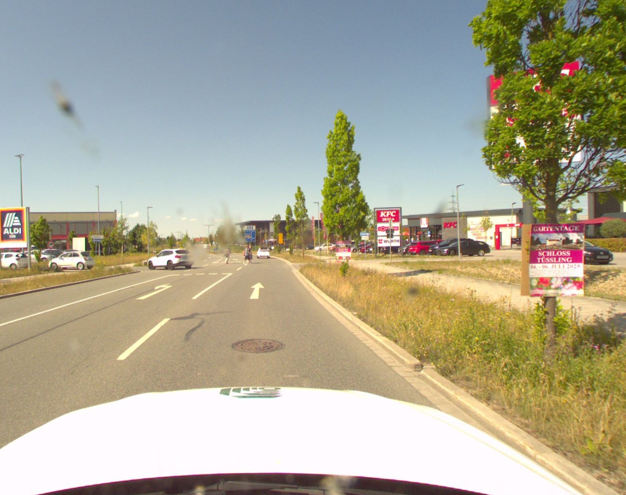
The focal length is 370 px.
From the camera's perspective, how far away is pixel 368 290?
998 centimetres

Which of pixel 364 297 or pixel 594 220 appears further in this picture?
pixel 594 220

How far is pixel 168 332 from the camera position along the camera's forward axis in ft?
21.1

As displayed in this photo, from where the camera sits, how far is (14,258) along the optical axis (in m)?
26.9

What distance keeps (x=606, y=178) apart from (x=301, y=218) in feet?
105

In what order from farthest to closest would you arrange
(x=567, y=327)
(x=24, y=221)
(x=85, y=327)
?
(x=24, y=221)
(x=85, y=327)
(x=567, y=327)

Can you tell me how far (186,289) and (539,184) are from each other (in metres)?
11.2

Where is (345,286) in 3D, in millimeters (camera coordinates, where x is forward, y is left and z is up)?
(10444, -769, -1034)

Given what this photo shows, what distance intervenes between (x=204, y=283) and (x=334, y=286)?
6.38m

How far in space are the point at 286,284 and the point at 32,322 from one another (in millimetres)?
9354

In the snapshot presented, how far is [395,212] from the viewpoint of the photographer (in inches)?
1370

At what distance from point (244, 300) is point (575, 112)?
808 cm

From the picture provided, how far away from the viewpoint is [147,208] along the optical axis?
46.9 m

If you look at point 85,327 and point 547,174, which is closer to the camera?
point 547,174

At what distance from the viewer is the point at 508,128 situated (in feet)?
16.0

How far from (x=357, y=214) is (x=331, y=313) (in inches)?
292

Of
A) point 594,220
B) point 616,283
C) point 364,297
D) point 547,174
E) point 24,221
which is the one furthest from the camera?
point 594,220

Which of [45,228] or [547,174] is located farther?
[45,228]

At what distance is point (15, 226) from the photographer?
74.2 ft

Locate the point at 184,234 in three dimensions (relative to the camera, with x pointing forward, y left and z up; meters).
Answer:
(71.96, 25.97, 2.55)

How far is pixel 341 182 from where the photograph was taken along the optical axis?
15839 millimetres

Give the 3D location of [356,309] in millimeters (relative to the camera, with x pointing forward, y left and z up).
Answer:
(8400, -864, -1323)

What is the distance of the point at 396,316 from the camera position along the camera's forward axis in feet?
21.3
